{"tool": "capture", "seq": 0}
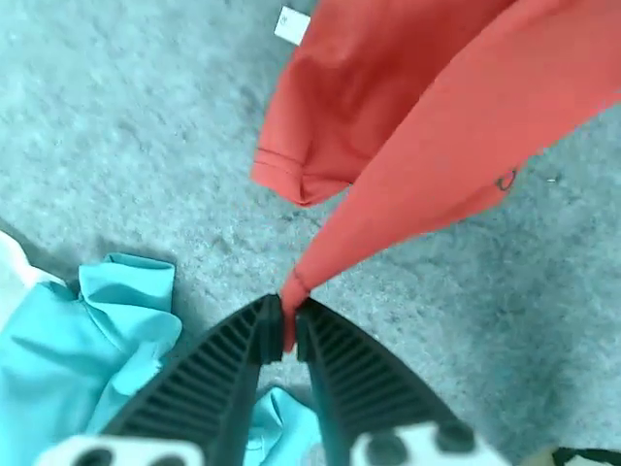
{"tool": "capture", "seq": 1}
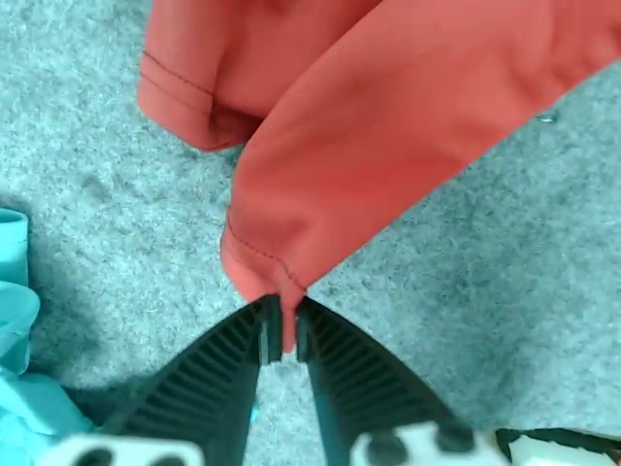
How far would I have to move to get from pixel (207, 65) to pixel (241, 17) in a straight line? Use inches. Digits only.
0.8

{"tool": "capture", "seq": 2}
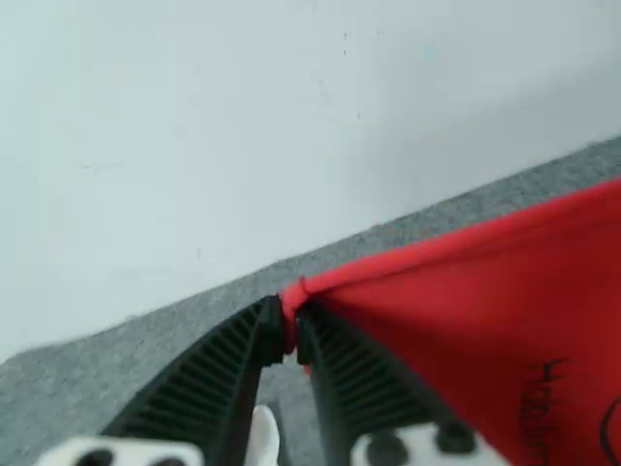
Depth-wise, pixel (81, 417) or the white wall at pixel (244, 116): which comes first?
white wall at pixel (244, 116)

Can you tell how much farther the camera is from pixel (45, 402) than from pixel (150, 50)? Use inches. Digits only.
6.3

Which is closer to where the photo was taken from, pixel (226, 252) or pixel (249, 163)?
pixel (249, 163)

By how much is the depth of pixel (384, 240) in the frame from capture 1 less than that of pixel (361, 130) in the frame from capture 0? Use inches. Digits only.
1.6

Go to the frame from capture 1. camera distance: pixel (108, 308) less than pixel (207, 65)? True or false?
False.

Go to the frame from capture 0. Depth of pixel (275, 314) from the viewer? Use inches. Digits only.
4.8

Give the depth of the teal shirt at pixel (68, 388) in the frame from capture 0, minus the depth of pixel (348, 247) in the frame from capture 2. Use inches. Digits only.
-7.2

